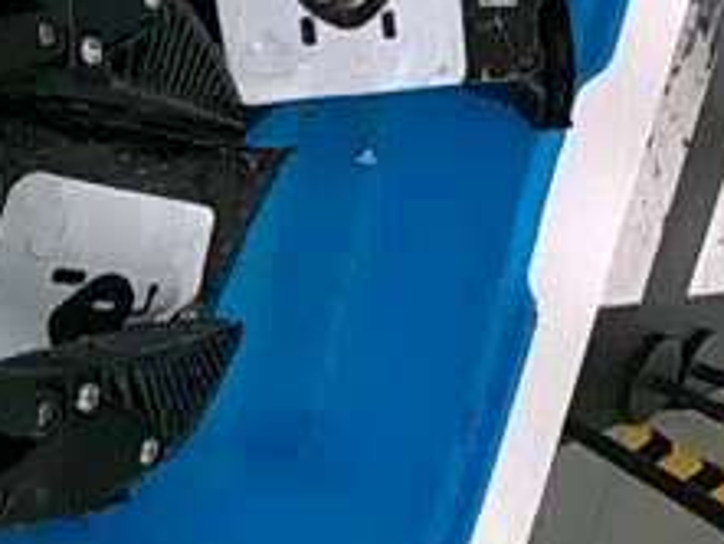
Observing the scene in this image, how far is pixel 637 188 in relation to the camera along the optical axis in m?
1.87

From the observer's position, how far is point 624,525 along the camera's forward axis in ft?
7.70

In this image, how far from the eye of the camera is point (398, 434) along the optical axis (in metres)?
0.28

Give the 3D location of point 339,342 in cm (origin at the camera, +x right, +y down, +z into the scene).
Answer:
(-0.8, 2.8, 28.8)

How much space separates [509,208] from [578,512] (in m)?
2.31

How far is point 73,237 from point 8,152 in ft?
0.09

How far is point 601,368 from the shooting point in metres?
2.10

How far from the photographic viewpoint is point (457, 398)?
25.9 centimetres

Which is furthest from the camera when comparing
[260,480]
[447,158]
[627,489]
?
[627,489]

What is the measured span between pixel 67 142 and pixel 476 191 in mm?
127

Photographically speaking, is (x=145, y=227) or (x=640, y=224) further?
(x=640, y=224)

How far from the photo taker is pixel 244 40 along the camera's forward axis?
0.19m

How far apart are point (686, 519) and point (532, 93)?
92.62 inches

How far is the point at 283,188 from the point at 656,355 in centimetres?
227.3

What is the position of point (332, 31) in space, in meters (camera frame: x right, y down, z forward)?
(-0.008, -0.065, 0.189)

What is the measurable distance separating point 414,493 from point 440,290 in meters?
0.08

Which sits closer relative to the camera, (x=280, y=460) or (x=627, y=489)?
(x=280, y=460)

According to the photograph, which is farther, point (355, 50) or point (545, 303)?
point (545, 303)

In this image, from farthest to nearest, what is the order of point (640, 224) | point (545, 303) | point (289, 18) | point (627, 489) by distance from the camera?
1. point (627, 489)
2. point (640, 224)
3. point (545, 303)
4. point (289, 18)

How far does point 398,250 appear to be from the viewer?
0.27 metres

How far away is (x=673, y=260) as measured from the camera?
216.1cm

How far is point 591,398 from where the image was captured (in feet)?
6.99

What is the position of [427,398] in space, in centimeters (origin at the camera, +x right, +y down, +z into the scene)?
(2.5, 4.7, 26.6)
